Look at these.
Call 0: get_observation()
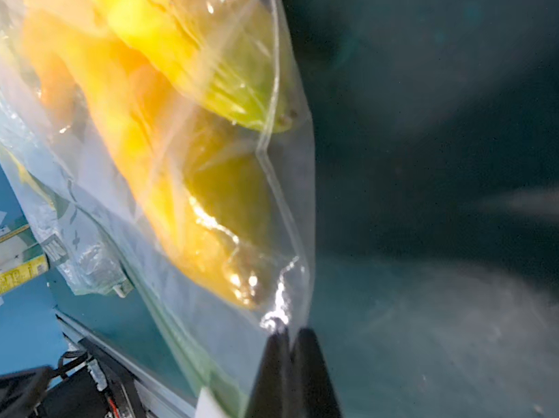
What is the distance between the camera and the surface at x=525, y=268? It's roughly 97 mm from the lens.
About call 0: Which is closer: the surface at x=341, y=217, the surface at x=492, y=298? The surface at x=492, y=298 is nearer the lens.
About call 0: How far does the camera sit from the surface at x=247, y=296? It's 123 mm away.
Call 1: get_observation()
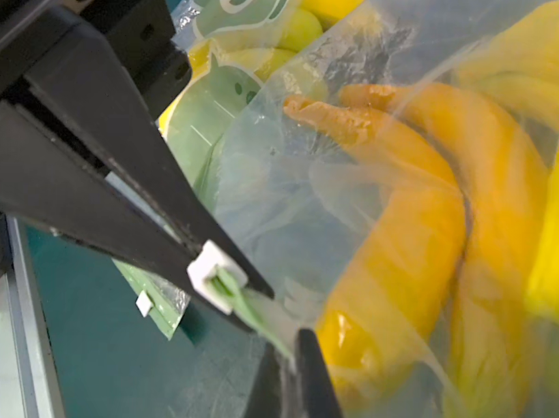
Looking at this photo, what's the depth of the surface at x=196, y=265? It's about 117 mm away.
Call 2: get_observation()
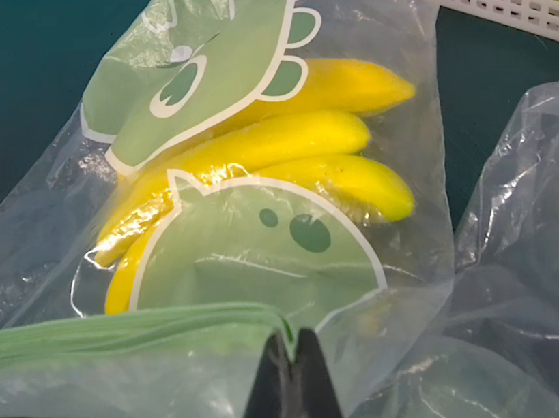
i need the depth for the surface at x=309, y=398 Somewhere near 82 mm.
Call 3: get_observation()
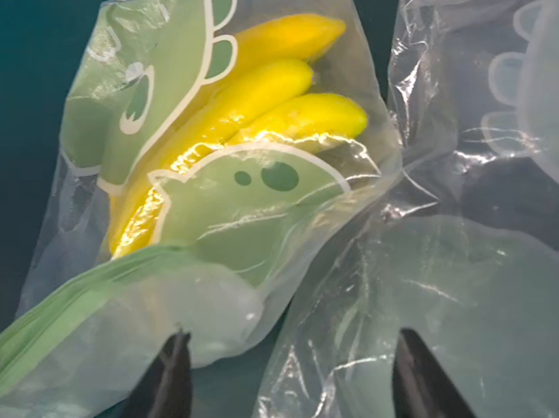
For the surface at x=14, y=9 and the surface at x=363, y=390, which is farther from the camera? The surface at x=14, y=9 is the farther one.
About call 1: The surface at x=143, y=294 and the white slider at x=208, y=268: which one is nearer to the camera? I'd say the white slider at x=208, y=268.
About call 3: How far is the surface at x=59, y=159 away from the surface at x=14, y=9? 279 mm or so.
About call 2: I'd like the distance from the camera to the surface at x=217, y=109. The camera is 215 mm from the surface at x=217, y=109.
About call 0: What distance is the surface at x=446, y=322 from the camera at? About 120 mm.
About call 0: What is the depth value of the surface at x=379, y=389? I'd estimate 154 mm.
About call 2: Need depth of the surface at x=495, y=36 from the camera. Its depth is about 288 mm.
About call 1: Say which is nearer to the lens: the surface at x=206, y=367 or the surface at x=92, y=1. The surface at x=92, y=1 is closest.
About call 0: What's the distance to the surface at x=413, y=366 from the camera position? The depth is 137 mm.
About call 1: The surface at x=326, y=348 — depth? The surface at x=326, y=348 sits about 146 mm away.
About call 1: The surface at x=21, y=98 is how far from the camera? 111 mm from the camera.
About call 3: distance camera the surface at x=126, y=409 Roughly 81 mm.
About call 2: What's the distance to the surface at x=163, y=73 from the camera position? Depth: 277 mm.
